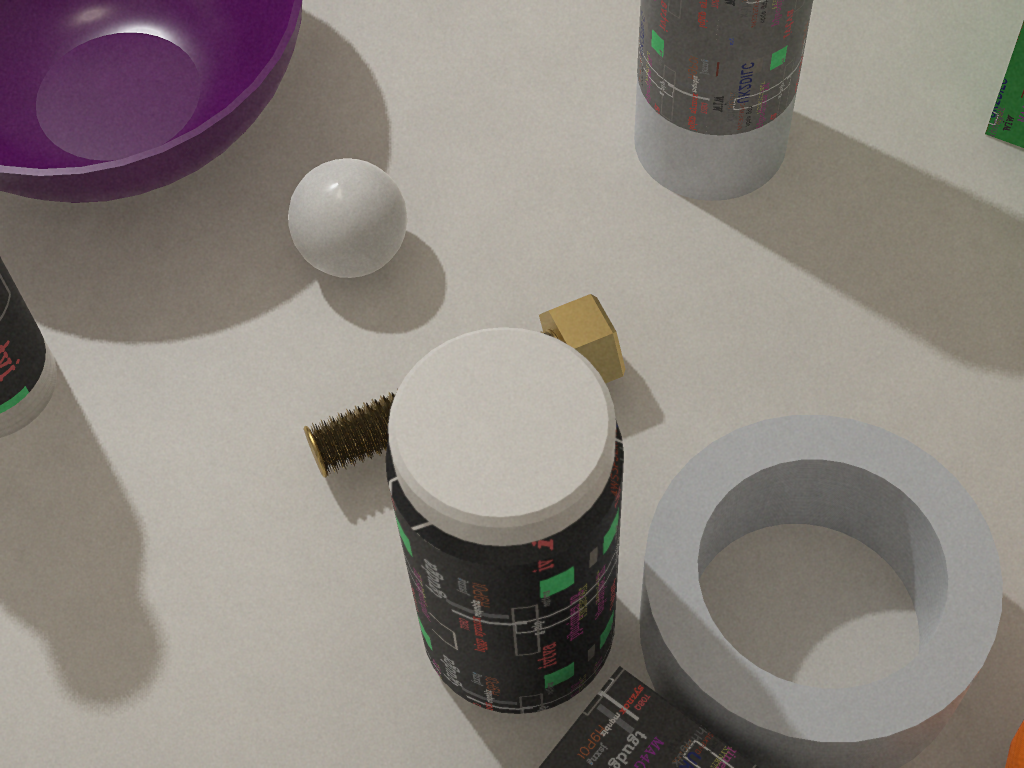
Ranking the spot at pixel x=807, y=98 and the jar at x=509, y=515 by distance from the camera, which comes out farther? Answer in a sentence.
Depth comparison of the spot at pixel x=807, y=98 and the jar at x=509, y=515: the farther is the spot at pixel x=807, y=98.
How far from the camera would you say the ball at x=347, y=218 is? Answer in a sentence.
In this image, the depth of the ball at x=347, y=218 is roughly 23.0in.
I'd like the distance from the camera to the spot at pixel x=896, y=694. Answer in a sentence.
The z-distance from the camera to the spot at pixel x=896, y=694 is 18.9in.
How far does the camera sit from the spot at pixel x=905, y=223? Answer in a sentence.
In this image, the depth of the spot at pixel x=905, y=223 is roughly 24.5in.
distance from camera to the spot at pixel x=876, y=195? Answer in a sentence.
The distance from the camera to the spot at pixel x=876, y=195 is 24.8in.
From this vantage point, how far off is the spot at pixel x=767, y=33? Tell me briefly.
The scene depth at the spot at pixel x=767, y=33 is 21.7in.
Assess if the spot at pixel x=3, y=77 is at a larger distance from the camera than the spot at pixel x=379, y=420.
Yes
Quick check: how far is the spot at pixel x=379, y=420 from the ball at x=347, y=218? Answer in a sentence.
The Euclidean distance from the spot at pixel x=379, y=420 to the ball at x=347, y=218 measures 3.0in.
